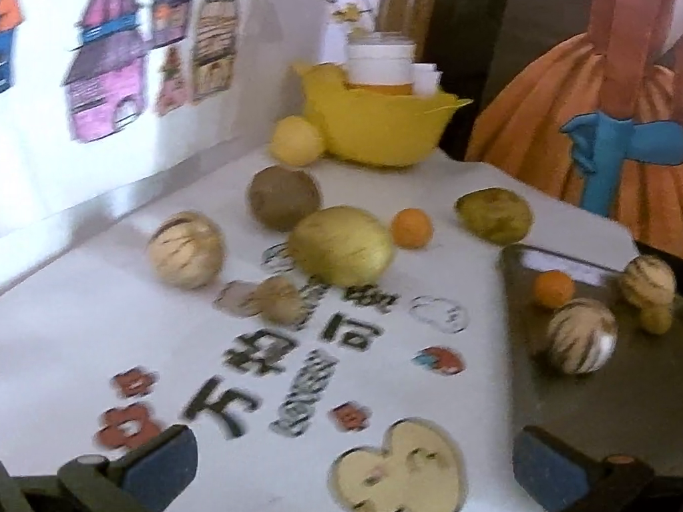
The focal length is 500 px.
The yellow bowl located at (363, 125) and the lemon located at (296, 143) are 0.077 meters apart.
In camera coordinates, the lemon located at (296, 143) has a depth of 0.511 meters.
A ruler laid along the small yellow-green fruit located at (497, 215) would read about 0.072 meters.
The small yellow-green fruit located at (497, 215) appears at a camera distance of 0.440 meters.
